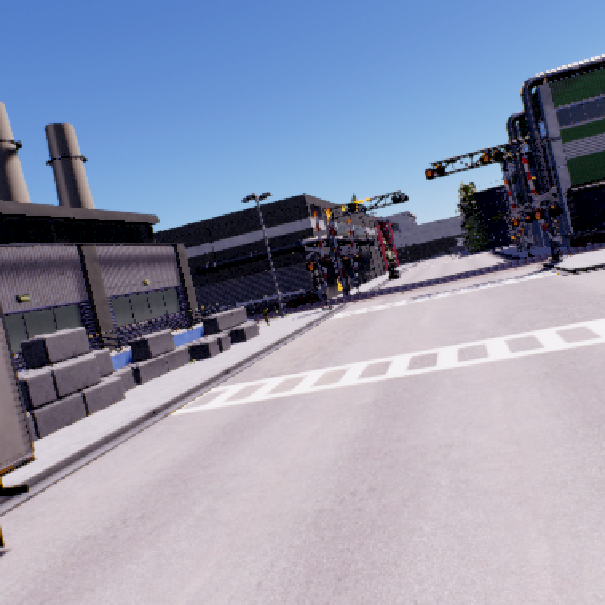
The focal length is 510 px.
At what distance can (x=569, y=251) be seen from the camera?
40.0 metres

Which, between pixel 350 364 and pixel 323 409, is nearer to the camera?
pixel 323 409

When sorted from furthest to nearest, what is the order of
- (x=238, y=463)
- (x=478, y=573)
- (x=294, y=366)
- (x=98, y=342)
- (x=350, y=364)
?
(x=98, y=342) → (x=294, y=366) → (x=350, y=364) → (x=238, y=463) → (x=478, y=573)

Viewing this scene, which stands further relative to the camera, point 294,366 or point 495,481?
point 294,366

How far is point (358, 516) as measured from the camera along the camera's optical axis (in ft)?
21.9

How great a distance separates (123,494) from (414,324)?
1514cm

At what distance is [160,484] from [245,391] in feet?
22.1

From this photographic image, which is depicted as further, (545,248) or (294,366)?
(545,248)

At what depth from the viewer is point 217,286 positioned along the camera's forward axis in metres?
49.6

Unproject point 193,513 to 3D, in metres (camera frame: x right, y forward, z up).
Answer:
(-1.62, 8.11, -3.18)

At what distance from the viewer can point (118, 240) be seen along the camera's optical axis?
131ft

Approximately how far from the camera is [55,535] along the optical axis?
8637 millimetres

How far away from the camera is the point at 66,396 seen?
1658 cm

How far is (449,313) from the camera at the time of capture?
23.2m

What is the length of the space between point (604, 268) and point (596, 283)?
5265 millimetres

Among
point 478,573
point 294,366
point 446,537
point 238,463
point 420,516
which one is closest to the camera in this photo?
point 478,573

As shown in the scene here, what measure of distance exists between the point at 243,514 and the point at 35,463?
23.9 ft

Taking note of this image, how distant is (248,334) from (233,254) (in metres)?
25.3

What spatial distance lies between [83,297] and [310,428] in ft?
52.9

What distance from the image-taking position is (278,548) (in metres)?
6.41

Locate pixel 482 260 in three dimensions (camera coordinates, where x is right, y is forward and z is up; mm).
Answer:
(23597, 64752, 5474)

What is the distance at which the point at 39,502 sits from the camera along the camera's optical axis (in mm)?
10549

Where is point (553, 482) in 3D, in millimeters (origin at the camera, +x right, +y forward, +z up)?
(3092, 6203, -2208)
